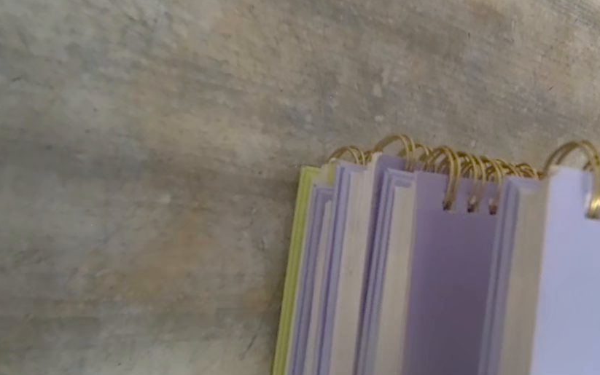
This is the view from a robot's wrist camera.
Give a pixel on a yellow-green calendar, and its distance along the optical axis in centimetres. 288,360, 14 centimeters
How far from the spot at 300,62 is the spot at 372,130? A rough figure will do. They're about 3 centimeters apart.
